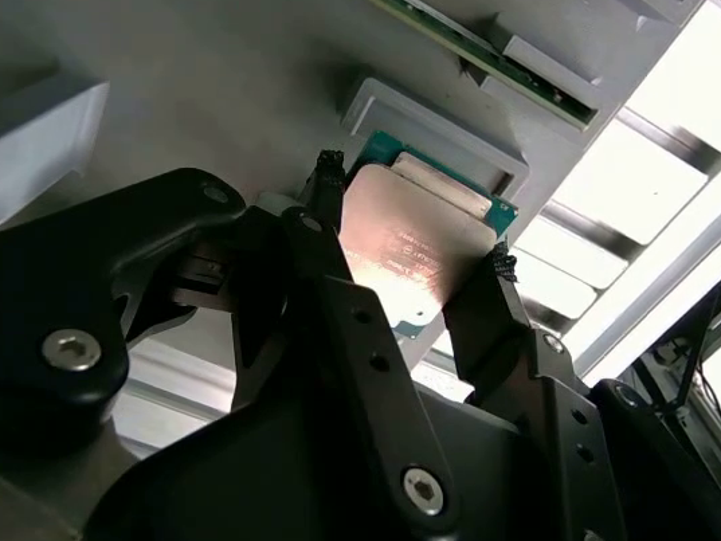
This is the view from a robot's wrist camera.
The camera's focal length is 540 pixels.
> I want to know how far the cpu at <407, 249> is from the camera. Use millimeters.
145mm
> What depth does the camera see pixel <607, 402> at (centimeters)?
10.6cm
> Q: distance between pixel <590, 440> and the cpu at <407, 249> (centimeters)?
7.2cm
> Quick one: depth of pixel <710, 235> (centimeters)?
19.4cm
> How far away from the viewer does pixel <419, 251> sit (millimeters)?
146mm
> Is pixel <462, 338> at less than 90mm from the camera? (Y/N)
N
